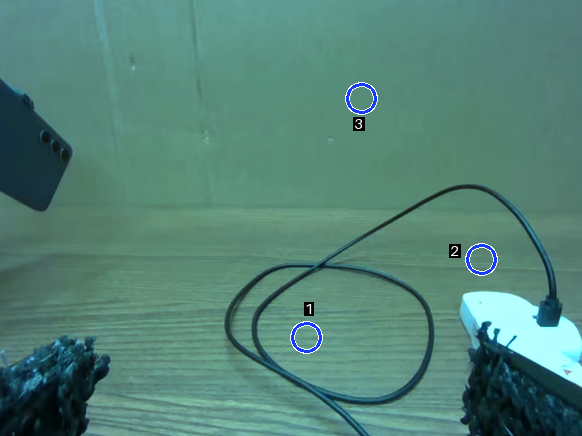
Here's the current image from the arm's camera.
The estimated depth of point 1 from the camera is 37.0 cm.
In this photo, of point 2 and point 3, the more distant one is point 3.
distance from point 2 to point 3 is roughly 27.5 cm
